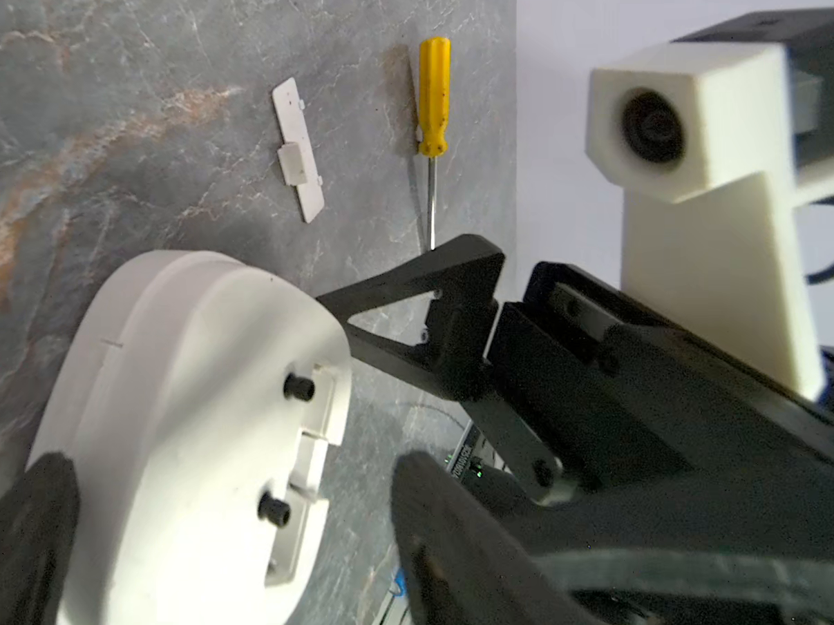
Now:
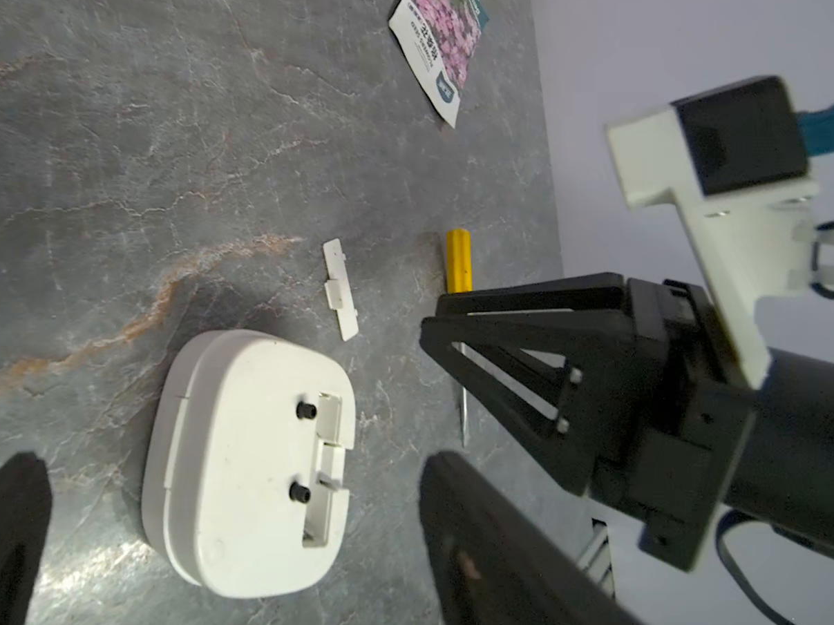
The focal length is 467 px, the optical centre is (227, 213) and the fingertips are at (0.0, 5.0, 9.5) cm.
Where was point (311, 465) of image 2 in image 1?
[287, 464]
